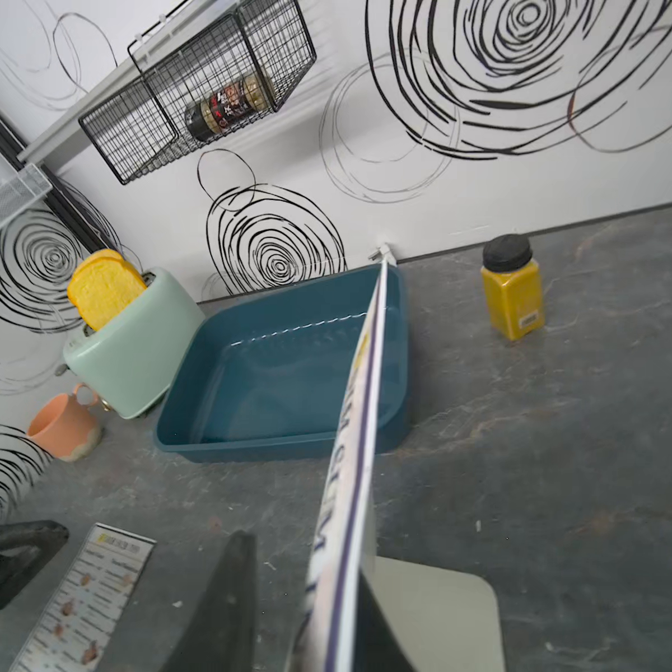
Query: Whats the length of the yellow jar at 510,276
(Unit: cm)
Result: about 10.9 cm
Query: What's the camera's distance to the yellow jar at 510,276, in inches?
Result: about 14.9 in
